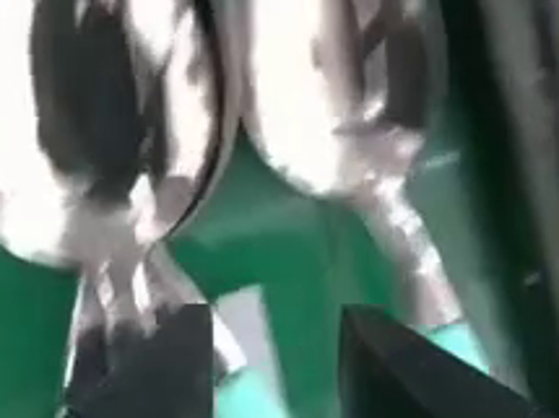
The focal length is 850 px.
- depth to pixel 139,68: 13.7 centimeters.
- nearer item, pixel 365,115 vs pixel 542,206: Pixel 365,115.
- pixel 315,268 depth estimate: 16.9 centimeters.
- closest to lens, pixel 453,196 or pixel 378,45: Pixel 378,45.
